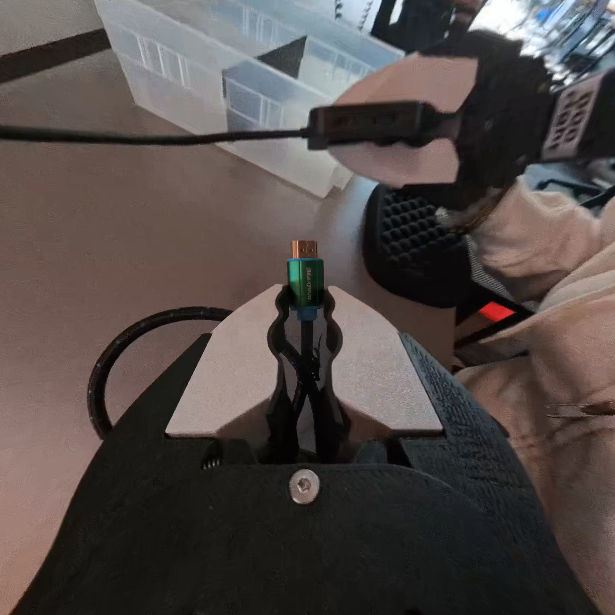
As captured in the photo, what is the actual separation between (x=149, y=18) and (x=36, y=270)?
24.7cm

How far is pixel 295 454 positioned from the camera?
0.177 meters

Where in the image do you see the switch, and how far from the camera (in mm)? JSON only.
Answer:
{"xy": [369, 124], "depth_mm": 138}

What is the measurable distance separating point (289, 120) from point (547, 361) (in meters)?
0.307

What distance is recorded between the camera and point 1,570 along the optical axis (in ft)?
0.410

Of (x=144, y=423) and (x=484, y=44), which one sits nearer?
(x=144, y=423)

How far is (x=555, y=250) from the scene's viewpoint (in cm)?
27.4

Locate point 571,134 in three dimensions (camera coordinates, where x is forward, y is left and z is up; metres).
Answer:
(0.160, -0.161, 0.105)

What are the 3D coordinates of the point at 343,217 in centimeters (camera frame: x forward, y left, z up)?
(31.2, -4.3, 10.7)

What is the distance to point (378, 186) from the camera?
0.331 meters

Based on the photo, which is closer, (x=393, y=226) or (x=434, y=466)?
(x=434, y=466)

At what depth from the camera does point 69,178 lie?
0.249 meters

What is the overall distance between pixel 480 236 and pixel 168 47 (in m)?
0.367

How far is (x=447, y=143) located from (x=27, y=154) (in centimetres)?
37.2

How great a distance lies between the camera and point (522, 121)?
173 mm

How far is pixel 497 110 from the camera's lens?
0.167 meters

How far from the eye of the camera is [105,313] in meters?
0.195

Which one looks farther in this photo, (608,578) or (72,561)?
(608,578)

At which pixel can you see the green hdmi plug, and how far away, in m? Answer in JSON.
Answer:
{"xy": [304, 280], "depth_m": 0.134}
